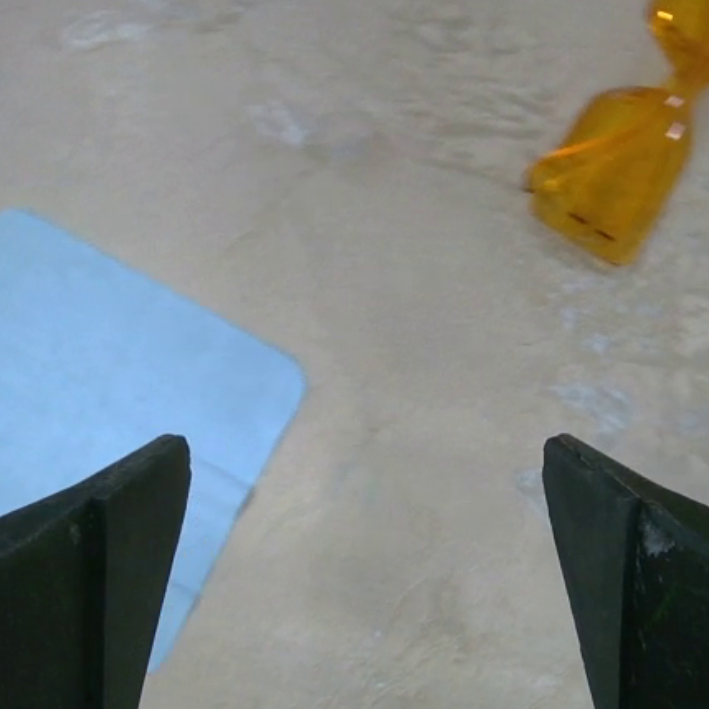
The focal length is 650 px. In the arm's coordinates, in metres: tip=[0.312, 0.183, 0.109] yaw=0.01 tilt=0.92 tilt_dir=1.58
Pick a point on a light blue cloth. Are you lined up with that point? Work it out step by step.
Light blue cloth: at (58, 359)
Where the gripper would land if it went straight down: (366, 429)
Gap right in the picture ≈ -0.116 m
Gap up in the picture ≈ 0.027 m
Picture right, in the arm's axes = (cos(yaw), sin(yaw)) = (cos(0.01), sin(0.01)) = (1.000, 0.010)
Picture up, in the arm's axes = (-sin(yaw), cos(yaw)) = (-0.010, 1.000)
Move = gap right × picture right + gap up × picture up = -0.116 × (1.000, 0.010) + 0.027 × (-0.010, 1.000) = (-0.116, 0.026) m
Target = tip + move = (0.312, 0.183) + (-0.116, 0.026) = (0.196, 0.209) m
Length of the move = √((-0.116)² + 0.026²) = 0.119 m
Lined up (within 0.02 m)? 0.119 ≥ 0.02, so no
